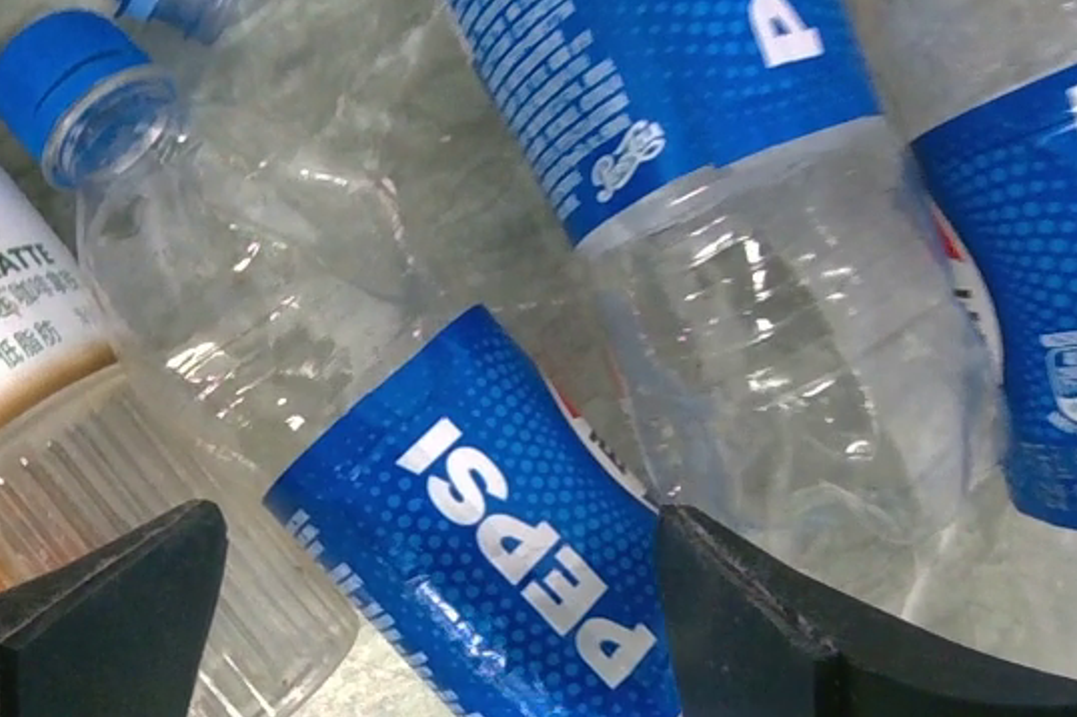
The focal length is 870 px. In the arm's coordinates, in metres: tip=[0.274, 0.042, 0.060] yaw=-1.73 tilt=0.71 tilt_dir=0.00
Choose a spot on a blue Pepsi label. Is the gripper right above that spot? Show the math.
Blue Pepsi label: pixel (477, 525)
Where the gripper would land: (438, 525)
Offset right in the picture ≈ 0.007 m
Offset up in the picture ≈ 0.001 m
Picture right, in the arm's axes = (cos(yaw), sin(yaw)) = (cos(-1.73), sin(-1.73)) = (-0.159, -0.987)
Picture up, in the arm's axes = (-sin(yaw), cos(yaw)) = (0.987, -0.159)
Move = offset right × picture right + offset up × picture up = 0.007 × (-0.159, -0.987) + 0.001 × (0.987, -0.159) = (0.000, -0.007) m
Goal = tip + move = (0.274, 0.042) + (0.000, -0.007) = (0.274, 0.035) m
Distance to move = √(0.000² + (-0.007)²) = 0.007 m
Lined up (within 0.02 m)? 0.007 < 0.02, so yes
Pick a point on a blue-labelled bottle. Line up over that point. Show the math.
Blue-labelled bottle: pixel (359, 389)
Where the gripper would land: (438, 525)
Offset right in the picture ≈ -0.016 m
Offset up in the picture ≈ 0.022 m
Picture right, in the arm's axes = (cos(yaw), sin(yaw)) = (cos(-1.73), sin(-1.73)) = (-0.159, -0.987)
Picture up, in the arm's axes = (-sin(yaw), cos(yaw)) = (0.987, -0.159)
Move = offset right × picture right + offset up × picture up = -0.016 × (-0.159, -0.987) + 0.022 × (0.987, -0.159) = (0.024, 0.012) m
Goal = tip + move = (0.274, 0.042) + (0.024, 0.012) = (0.298, 0.054) m
Distance to move = √(0.024² + 0.012²) = 0.027 m
Already lined up (within 0.02 m)? 0.027 ≥ 0.02, so no
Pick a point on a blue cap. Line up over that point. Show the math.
Blue cap: pixel (71, 51)
Where the gripper would land: (438, 525)
Offset right in the picture ≈ -0.073 m
Offset up in the picture ≈ 0.084 m
Picture right, in the arm's axes = (cos(yaw), sin(yaw)) = (cos(-1.73), sin(-1.73)) = (-0.159, -0.987)
Picture up, in the arm's axes = (-sin(yaw), cos(yaw)) = (0.987, -0.159)
Move = offset right × picture right + offset up × picture up = -0.073 × (-0.159, -0.987) + 0.084 × (0.987, -0.159) = (0.095, 0.059) m
Goal = tip + move = (0.274, 0.042) + (0.095, 0.059) = (0.369, 0.101) m
Distance to move = √(0.095² + 0.059²) = 0.112 m
Already lined up (within 0.02 m)? 0.112 ≥ 0.02, so no
